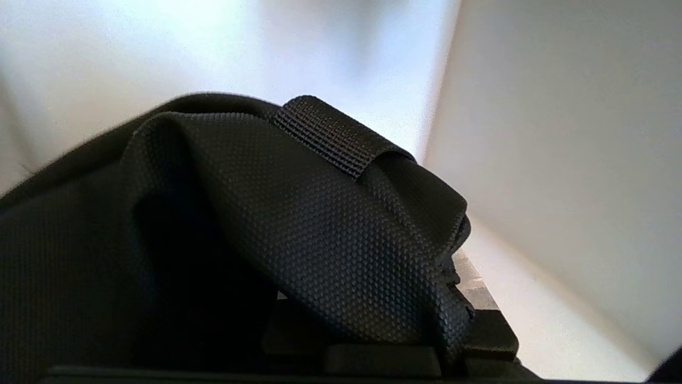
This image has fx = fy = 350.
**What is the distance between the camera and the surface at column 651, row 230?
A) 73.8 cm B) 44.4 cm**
B) 44.4 cm

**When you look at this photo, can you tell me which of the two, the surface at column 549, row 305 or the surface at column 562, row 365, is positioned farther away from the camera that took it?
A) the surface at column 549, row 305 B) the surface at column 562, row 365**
A) the surface at column 549, row 305

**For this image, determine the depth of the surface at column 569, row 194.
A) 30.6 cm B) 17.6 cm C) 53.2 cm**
C) 53.2 cm

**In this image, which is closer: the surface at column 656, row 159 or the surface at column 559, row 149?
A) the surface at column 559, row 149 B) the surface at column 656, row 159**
B) the surface at column 656, row 159

